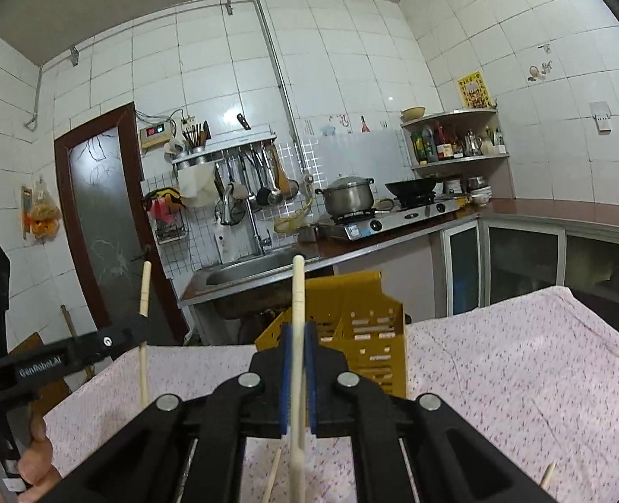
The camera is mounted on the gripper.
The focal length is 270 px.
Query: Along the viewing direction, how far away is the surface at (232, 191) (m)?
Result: About 1.19 m.
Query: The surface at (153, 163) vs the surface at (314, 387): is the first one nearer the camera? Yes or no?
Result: No.
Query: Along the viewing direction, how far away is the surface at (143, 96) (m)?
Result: About 1.19 m.
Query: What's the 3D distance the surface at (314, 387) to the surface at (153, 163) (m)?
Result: About 1.59 m.
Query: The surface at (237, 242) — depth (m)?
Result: About 1.46 m.
